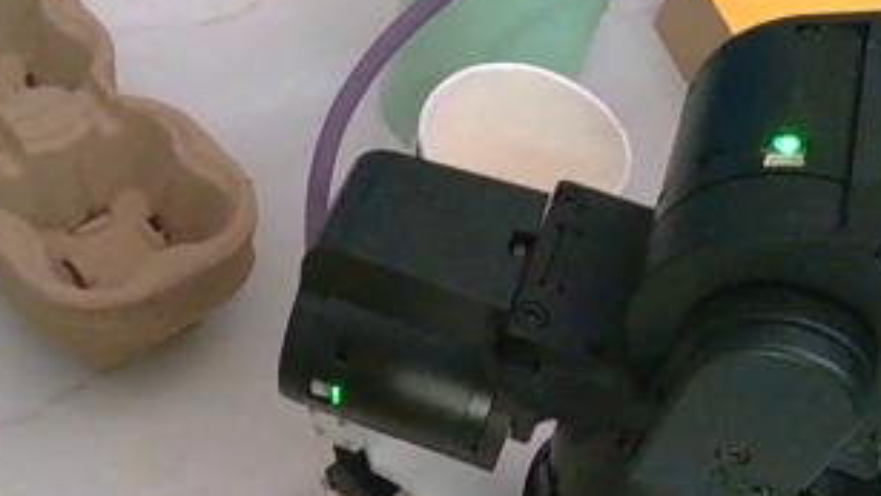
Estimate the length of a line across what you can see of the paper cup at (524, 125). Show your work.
Actual size: about 8.7 cm
Opposite edges: (427, 98), (629, 154)
Size in pixels = sqrt((629 - 427)^2 + (154 - 98)^2) = 210 px
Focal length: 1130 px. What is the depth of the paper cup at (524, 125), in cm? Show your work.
Distance from the camera = focal length * actual size / size in pixels = 1130 * 8.7 / 210 = 46.8 cm
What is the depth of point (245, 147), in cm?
60.3
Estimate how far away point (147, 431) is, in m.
0.497
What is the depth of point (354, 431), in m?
0.357
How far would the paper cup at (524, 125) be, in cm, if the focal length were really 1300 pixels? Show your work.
Distance from the camera = focal length * actual size / size in pixels = 1300 * 8.7 / 210 = 53.9 cm
